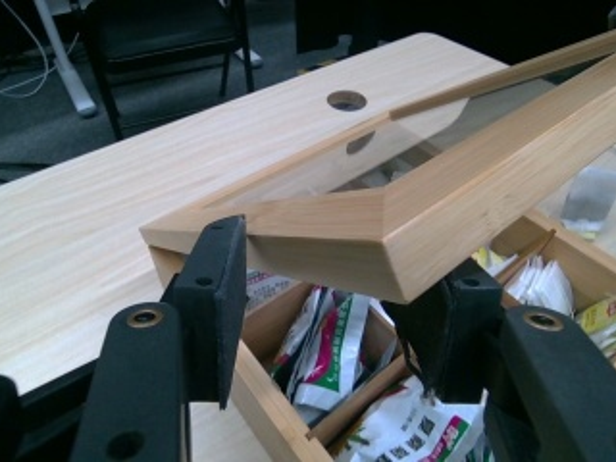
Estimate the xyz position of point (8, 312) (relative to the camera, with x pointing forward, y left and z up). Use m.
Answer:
(0.303, 0.227, -0.062)

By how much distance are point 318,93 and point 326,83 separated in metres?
0.026

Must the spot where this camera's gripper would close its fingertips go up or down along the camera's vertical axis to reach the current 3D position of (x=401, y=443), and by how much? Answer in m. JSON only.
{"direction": "down", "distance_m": 0.088}

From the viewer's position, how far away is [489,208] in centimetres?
8.5

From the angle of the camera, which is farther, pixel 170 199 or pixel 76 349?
pixel 170 199

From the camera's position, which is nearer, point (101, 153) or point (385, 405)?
point (385, 405)

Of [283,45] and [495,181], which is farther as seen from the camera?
[283,45]

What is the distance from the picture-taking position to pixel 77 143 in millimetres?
1445

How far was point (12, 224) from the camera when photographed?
1.190ft

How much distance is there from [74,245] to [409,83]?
0.446 m

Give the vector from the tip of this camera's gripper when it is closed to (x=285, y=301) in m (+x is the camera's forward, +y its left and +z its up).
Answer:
(0.131, 0.016, -0.034)

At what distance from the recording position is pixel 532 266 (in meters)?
0.278

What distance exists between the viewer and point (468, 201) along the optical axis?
81 millimetres

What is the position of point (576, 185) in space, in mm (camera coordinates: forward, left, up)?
(367, -228, 39)

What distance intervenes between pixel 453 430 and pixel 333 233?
15.0cm

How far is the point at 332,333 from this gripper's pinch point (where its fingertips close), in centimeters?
12.8

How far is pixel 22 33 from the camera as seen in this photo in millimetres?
1756

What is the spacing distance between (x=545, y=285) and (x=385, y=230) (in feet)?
0.791

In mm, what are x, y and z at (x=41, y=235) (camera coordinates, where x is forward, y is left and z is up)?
(355, 236, -4)

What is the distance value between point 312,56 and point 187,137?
1.624 metres

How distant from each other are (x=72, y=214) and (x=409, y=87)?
1.408 ft

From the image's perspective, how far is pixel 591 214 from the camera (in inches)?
14.85

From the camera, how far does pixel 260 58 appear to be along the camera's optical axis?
6.111 feet

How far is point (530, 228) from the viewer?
293 mm

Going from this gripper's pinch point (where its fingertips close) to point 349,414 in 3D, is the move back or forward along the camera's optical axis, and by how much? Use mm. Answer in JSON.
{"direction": "forward", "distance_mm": 90}

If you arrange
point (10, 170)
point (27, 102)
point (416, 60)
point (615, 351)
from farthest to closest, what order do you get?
1. point (27, 102)
2. point (10, 170)
3. point (416, 60)
4. point (615, 351)

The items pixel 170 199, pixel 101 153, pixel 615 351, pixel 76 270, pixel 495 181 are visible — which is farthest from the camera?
pixel 101 153
